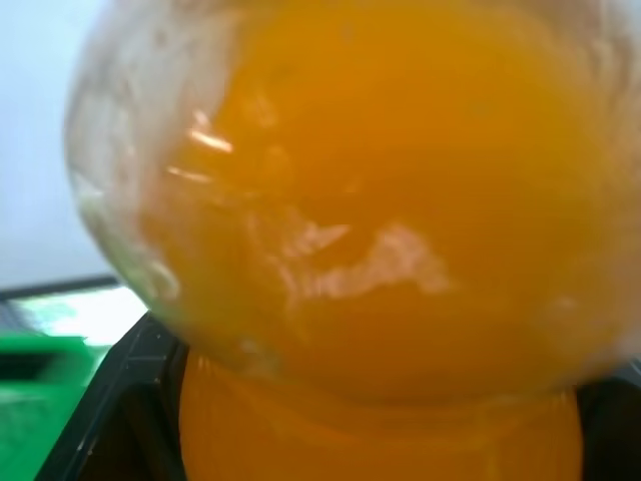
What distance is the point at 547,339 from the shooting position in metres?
0.09

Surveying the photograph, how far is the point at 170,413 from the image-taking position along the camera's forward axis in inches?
2.74

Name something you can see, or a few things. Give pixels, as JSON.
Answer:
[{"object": "orange bottle", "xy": [380, 229]}]
